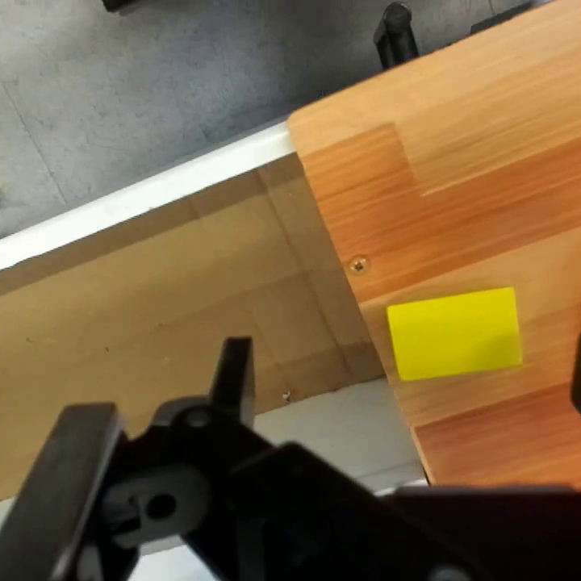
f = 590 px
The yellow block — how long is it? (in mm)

48 millimeters

